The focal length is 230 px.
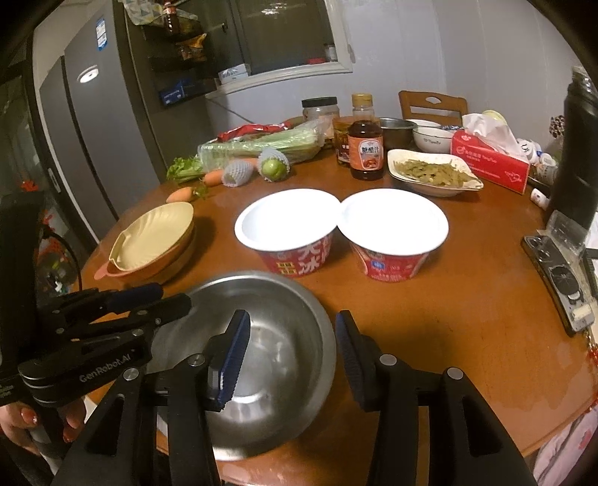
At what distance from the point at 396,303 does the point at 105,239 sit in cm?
59.8

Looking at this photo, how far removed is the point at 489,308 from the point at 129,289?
32.4 centimetres

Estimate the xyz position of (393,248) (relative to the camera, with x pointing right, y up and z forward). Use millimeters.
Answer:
(77, 5, 169)

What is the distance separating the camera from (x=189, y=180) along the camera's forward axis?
22.03 inches

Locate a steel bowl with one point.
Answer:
[269, 336]

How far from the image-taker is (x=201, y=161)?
0.48 meters

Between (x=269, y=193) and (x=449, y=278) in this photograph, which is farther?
(x=269, y=193)

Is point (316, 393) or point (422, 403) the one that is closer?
point (422, 403)

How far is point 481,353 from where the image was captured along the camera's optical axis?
0.13 m

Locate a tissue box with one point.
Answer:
(490,157)

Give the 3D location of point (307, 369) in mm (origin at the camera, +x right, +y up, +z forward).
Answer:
(9, -80, 149)

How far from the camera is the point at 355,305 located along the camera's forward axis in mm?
197

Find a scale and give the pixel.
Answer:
[561, 276]

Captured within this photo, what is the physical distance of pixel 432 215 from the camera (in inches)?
7.69

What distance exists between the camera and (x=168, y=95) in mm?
754

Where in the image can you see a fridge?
(93,142)

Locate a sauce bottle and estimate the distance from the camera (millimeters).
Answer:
[366, 146], 329 millimeters

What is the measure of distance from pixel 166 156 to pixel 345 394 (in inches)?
45.16

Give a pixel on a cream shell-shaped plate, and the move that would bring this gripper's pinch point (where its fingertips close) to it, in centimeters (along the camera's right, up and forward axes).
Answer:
(157, 235), offset (-21.4, 6.8, 18.0)

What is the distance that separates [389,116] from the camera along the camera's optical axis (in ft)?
3.76

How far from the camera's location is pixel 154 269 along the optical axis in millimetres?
233

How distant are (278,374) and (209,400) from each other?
10.9 cm

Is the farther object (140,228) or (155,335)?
(140,228)
